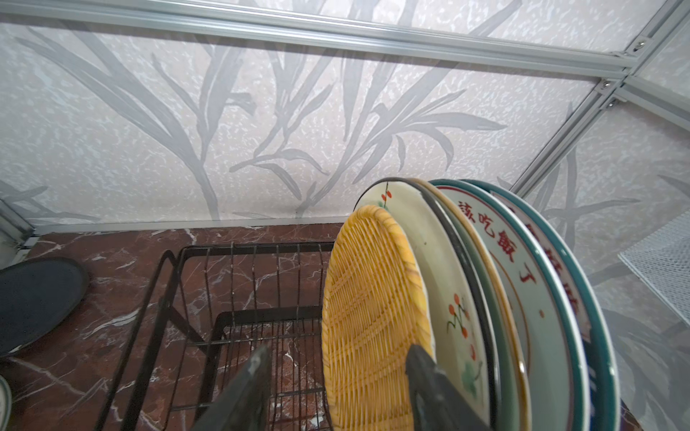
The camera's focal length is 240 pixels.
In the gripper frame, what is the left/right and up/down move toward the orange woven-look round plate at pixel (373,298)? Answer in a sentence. It's 0.026 m to the right and 0.042 m down.
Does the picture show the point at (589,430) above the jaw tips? No.
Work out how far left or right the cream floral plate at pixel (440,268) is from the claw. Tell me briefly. Close to 0.052 m to the right.
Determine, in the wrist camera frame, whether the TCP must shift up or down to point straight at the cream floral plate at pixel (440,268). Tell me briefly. Should be up.
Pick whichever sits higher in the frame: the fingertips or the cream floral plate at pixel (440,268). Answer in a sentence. The cream floral plate at pixel (440,268) is higher in the frame.
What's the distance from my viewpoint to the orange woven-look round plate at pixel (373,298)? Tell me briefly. Somewhere near 0.178 m.
